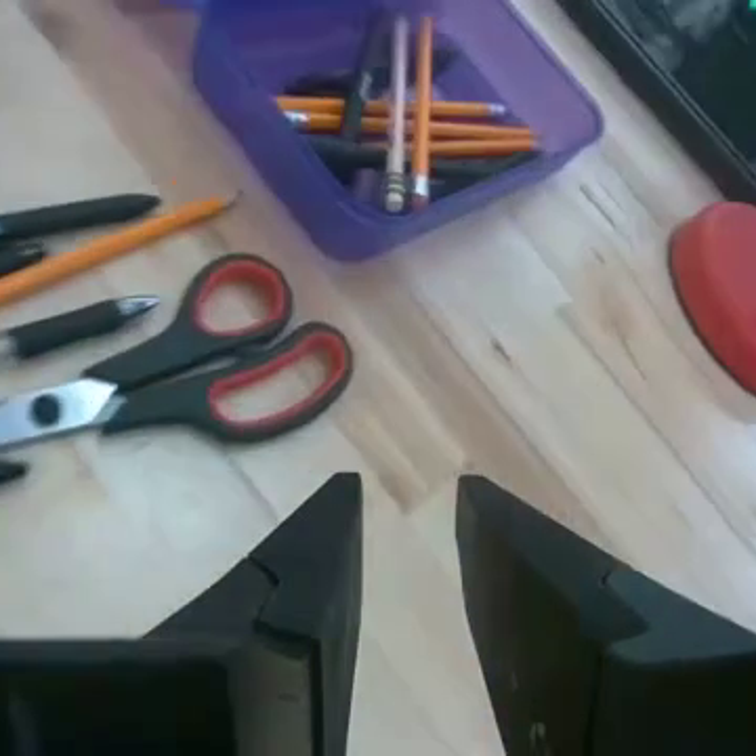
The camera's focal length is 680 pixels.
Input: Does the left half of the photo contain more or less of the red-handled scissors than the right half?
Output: more
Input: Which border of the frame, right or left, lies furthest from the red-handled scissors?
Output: right
